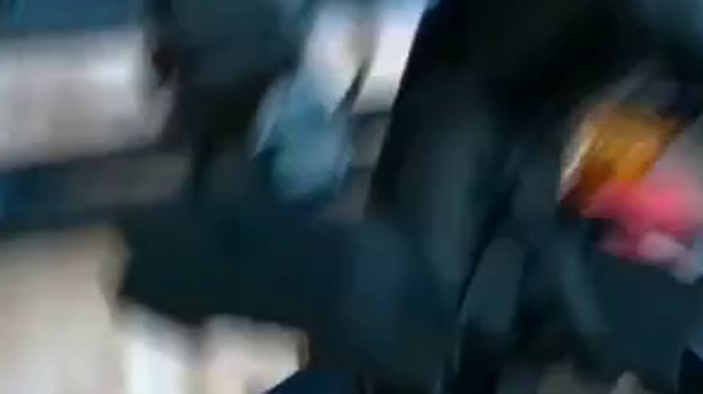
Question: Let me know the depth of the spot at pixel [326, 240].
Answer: 137 mm

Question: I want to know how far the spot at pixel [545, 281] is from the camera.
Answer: 195 mm

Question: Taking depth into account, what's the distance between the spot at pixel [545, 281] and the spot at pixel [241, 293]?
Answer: 89 mm

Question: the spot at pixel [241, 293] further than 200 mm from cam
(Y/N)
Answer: N

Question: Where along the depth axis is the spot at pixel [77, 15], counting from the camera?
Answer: 1744 mm

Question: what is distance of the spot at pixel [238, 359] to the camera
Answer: 481 mm

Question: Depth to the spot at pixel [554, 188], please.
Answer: 205 mm

